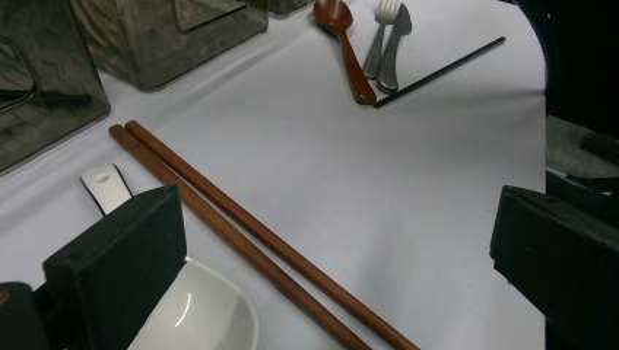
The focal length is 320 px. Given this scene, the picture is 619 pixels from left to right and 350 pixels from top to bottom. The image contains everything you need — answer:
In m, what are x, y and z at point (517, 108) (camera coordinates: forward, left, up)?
(0.269, -0.179, 0.056)

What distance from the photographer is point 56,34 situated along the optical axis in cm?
15.5

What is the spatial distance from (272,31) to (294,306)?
0.863 feet

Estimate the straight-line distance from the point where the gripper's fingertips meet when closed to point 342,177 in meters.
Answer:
0.077

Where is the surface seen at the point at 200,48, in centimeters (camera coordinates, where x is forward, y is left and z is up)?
(24.0, 8.2, 9.6)

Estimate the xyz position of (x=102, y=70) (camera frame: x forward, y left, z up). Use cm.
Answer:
(22.9, 15.0, 7.6)

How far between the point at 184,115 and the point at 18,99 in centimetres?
8.2

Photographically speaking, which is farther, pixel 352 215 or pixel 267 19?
pixel 267 19

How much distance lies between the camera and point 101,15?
0.625 ft

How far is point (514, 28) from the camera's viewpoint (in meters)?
0.404

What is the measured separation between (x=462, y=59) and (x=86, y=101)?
32.5 cm

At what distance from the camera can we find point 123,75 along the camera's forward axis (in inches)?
8.61

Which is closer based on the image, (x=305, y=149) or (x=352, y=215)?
(x=352, y=215)

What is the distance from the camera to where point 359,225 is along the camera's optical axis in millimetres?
167

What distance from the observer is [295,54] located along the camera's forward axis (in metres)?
0.282

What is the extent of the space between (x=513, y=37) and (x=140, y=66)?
0.412 meters

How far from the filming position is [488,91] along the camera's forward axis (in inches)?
11.14

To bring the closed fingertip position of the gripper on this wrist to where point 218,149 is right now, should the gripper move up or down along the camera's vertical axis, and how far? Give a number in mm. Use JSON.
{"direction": "up", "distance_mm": 22}

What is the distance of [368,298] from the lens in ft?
0.461

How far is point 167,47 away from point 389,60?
0.185 metres

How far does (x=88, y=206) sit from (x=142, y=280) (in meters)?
0.109

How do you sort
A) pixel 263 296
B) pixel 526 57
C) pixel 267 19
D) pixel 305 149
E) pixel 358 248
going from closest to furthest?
1. pixel 263 296
2. pixel 358 248
3. pixel 305 149
4. pixel 267 19
5. pixel 526 57

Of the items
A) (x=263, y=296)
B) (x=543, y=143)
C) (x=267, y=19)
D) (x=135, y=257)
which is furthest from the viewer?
(x=267, y=19)

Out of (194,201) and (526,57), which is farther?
(526,57)

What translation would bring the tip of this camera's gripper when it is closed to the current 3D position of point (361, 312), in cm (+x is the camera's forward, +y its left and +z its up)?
(2.1, -1.2, -5.2)

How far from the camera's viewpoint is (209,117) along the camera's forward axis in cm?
21.1

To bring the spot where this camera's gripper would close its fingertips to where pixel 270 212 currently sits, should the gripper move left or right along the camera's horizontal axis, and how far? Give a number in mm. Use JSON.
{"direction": "left", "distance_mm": 30}
